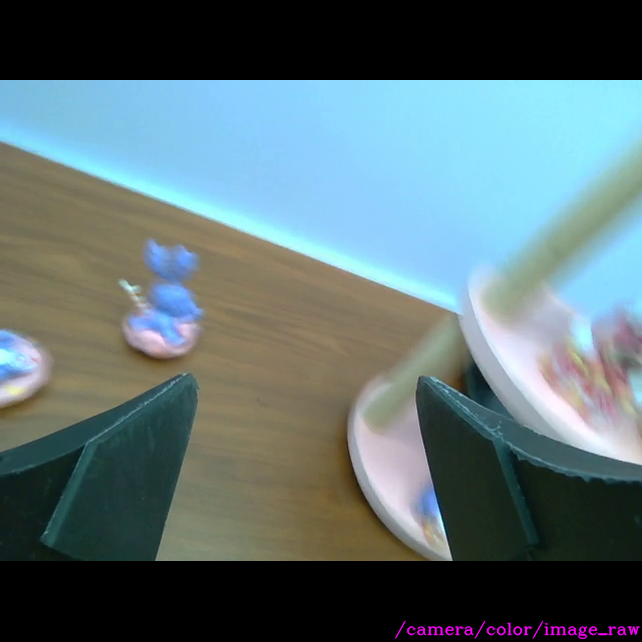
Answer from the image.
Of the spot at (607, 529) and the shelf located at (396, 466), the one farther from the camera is the shelf located at (396, 466).
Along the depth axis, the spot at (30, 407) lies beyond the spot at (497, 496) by 19.7 cm.
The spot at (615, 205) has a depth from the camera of 20.3 cm.
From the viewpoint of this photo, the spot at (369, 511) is 34.2 cm away.
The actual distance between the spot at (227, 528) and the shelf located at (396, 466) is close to 15.3 cm.
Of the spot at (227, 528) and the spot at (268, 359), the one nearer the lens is the spot at (227, 528).
